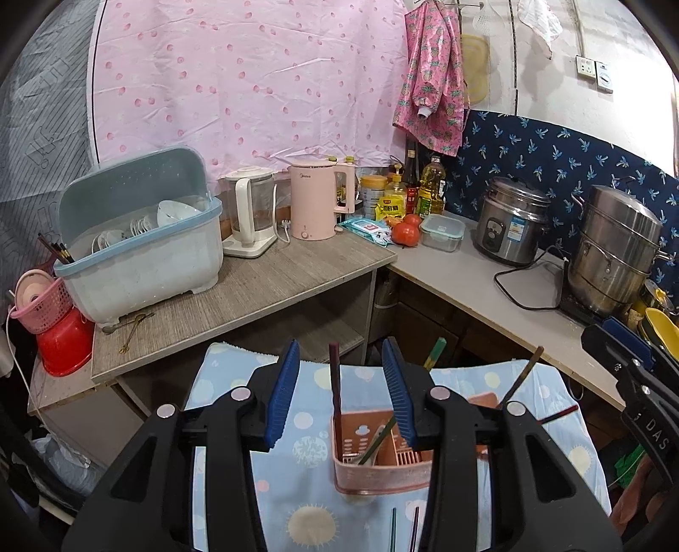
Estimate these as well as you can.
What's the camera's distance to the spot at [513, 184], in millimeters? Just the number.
672
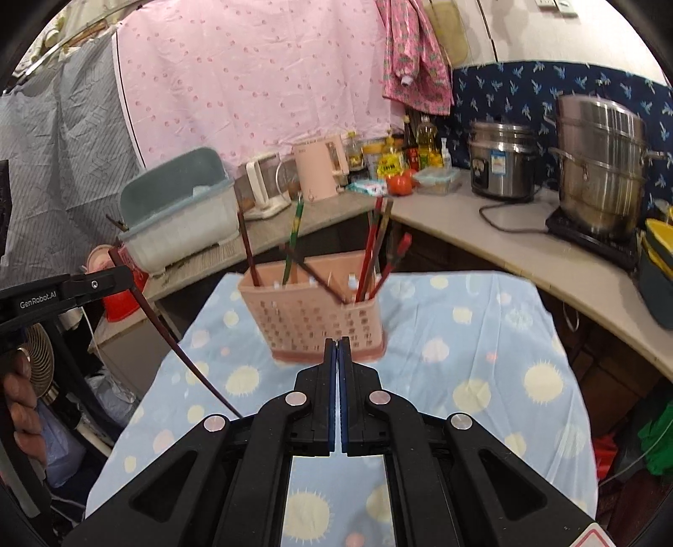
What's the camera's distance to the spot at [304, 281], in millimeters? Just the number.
389
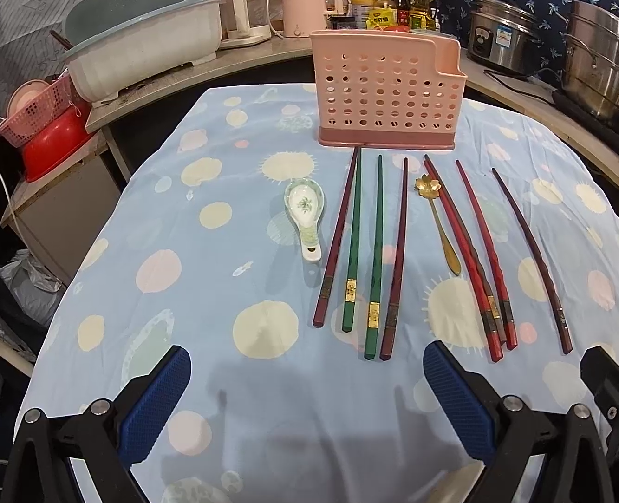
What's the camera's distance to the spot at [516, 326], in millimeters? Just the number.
177
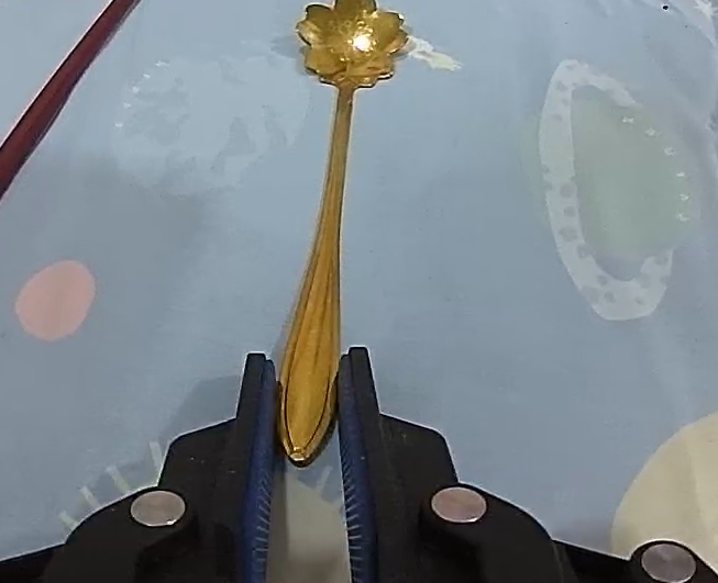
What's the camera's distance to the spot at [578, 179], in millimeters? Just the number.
153
